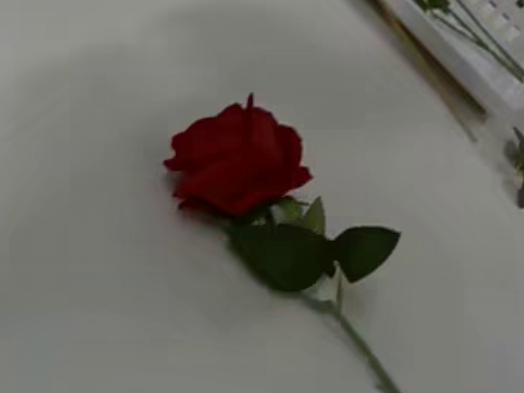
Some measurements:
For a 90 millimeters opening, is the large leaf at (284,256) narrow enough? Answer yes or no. Yes.
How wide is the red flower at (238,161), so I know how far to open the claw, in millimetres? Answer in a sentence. The real-world width of the red flower at (238,161) is close to 82 millimeters.
